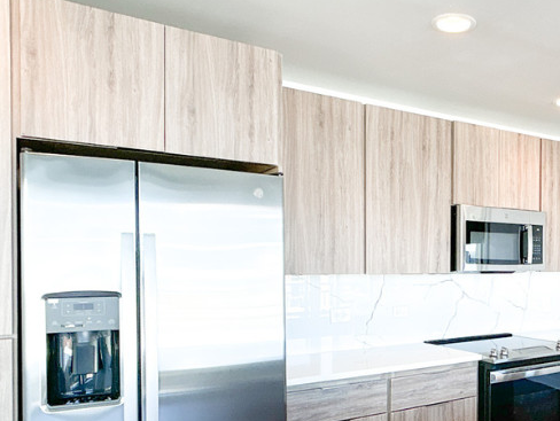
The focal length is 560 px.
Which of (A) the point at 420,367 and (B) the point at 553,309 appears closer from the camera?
(A) the point at 420,367

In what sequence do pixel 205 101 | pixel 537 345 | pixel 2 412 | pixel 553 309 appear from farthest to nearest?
pixel 553 309 > pixel 537 345 > pixel 205 101 > pixel 2 412

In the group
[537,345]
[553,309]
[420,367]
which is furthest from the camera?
[553,309]

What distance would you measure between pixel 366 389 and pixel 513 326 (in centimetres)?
163

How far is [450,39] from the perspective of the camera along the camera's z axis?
243cm

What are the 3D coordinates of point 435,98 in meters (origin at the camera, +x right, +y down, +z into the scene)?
(0.95, -0.67, 3.31)

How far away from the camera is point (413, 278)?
3.38 m

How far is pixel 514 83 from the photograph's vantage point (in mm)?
2891

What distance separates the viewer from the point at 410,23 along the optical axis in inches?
91.2

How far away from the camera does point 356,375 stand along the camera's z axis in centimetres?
254

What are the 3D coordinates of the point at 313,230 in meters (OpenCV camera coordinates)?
(0.20, 0.11, 2.87)

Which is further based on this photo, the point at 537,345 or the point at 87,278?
the point at 537,345

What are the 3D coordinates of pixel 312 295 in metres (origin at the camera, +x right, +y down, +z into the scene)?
(0.21, 0.48, 3.15)

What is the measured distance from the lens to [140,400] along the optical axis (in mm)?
1958

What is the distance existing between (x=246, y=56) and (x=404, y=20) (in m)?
0.64

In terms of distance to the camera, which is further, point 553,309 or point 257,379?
point 553,309

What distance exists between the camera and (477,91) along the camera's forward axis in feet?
10.1

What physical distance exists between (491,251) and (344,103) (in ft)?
4.05

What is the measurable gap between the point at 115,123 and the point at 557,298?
10.6 feet

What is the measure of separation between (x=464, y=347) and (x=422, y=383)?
676 millimetres

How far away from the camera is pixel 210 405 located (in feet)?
6.66

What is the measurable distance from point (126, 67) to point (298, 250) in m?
1.12

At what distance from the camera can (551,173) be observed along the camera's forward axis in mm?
3536
